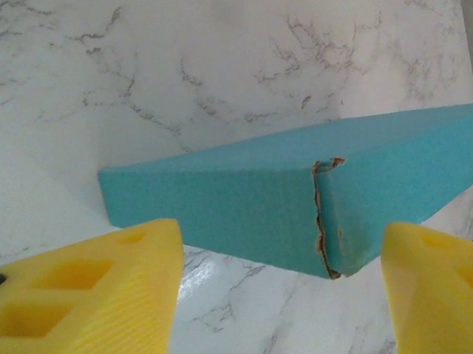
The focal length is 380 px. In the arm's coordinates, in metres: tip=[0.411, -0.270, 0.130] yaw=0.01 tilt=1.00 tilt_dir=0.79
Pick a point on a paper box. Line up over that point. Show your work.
Paper box: pixel (304, 199)
Where the gripper would land: (112, 207)
Error right in the picture ≈ 0.007 m
Error up in the picture ≈ 0.010 m
Picture right, in the arm's axes = (cos(yaw), sin(yaw)) = (cos(0.01), sin(0.01)) = (1.000, 0.010)
Picture up, in the arm's axes = (-sin(yaw), cos(yaw)) = (-0.010, 1.000)
Move = error right × picture right + error up × picture up = 0.007 × (1.000, 0.010) + 0.010 × (-0.010, 1.000) = (0.007, 0.010) m
Goal = tip + move = (0.411, -0.270) + (0.007, 0.010) = (0.418, -0.260) m
Length of the move = √(0.007² + 0.010²) = 0.012 m
Lined up before the move (within 0.02 m)? 0.012 < 0.02, so yes
